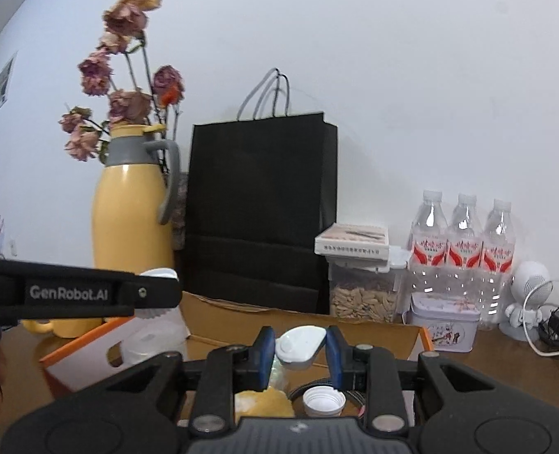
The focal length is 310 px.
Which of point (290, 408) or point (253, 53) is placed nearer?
point (290, 408)

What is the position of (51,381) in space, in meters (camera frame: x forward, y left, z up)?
(0.181, 0.200, -0.123)

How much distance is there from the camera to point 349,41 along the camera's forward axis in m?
0.502

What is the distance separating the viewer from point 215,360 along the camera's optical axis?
8.5 cm

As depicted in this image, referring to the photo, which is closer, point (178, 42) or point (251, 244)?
point (251, 244)

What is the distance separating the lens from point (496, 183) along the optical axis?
43.6 centimetres

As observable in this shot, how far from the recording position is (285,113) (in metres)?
0.567

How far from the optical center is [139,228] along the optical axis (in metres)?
0.420

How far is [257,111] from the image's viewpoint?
0.586 m

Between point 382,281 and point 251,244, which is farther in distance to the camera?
point 251,244

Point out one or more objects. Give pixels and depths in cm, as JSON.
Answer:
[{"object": "loose bottle cap", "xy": [324, 402], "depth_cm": 25.4}]

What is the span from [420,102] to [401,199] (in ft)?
0.602

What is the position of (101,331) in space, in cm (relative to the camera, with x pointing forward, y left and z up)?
(27.2, 19.2, -10.5)

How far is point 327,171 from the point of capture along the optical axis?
460 mm

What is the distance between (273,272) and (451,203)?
0.330 m

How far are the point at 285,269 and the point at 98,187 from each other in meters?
0.334

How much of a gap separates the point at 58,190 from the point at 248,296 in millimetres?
894

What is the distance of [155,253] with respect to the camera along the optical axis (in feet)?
1.444
